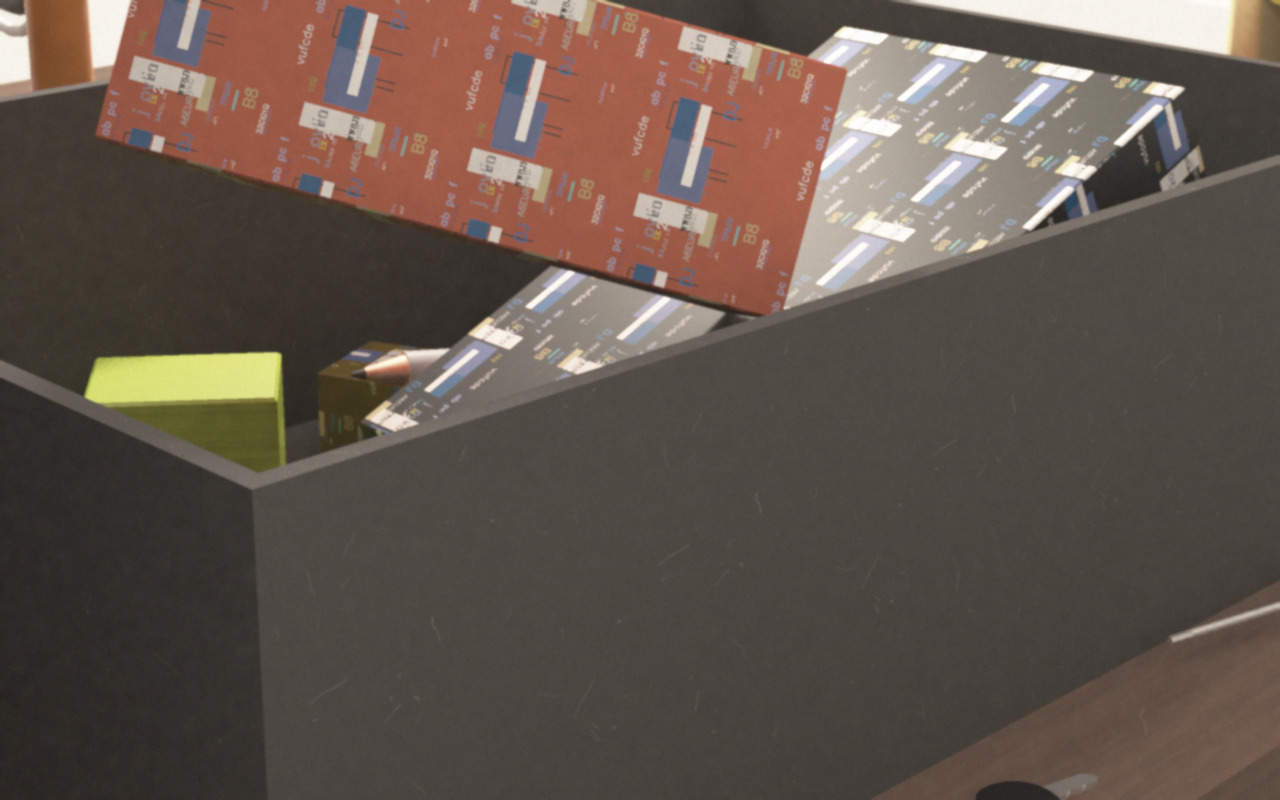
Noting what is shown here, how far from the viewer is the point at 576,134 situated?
735mm

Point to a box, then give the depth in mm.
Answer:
(499, 128), 733 mm

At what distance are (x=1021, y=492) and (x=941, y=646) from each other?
5.7 cm

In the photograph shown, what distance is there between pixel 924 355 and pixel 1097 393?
0.101 m

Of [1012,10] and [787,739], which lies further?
[1012,10]

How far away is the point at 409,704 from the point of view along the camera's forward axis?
0.604 meters

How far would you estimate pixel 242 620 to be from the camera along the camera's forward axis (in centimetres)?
56.7

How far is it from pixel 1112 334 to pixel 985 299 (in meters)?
0.077

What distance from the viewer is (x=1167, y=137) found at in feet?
3.014

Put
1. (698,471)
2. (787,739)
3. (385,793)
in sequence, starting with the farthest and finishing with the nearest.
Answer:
(787,739) → (698,471) → (385,793)

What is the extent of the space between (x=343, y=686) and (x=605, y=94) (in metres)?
0.229

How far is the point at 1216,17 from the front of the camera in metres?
5.702

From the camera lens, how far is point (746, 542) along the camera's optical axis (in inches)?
26.98

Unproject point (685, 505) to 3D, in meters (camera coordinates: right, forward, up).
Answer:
(0.013, 0.662, -0.029)

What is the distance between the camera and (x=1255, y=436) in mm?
884

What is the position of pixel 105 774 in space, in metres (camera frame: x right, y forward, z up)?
(-0.141, 0.633, -0.099)

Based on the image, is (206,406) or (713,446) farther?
(206,406)

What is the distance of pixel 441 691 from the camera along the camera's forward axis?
61.1cm
